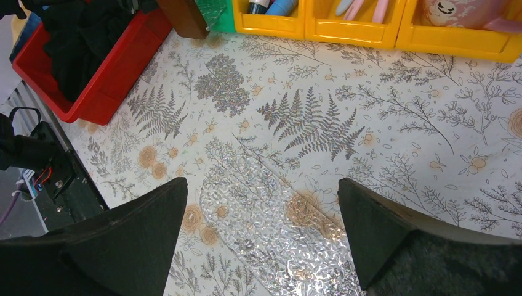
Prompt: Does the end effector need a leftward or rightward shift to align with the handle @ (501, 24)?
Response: right

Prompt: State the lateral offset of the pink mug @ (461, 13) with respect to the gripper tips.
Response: 20.7 cm right

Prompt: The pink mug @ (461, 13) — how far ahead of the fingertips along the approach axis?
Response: about 20.5 cm

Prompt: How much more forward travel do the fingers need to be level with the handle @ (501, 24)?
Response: about 19.6 cm

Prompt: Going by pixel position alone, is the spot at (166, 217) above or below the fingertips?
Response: below

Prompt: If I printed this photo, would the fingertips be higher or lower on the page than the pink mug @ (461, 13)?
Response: lower

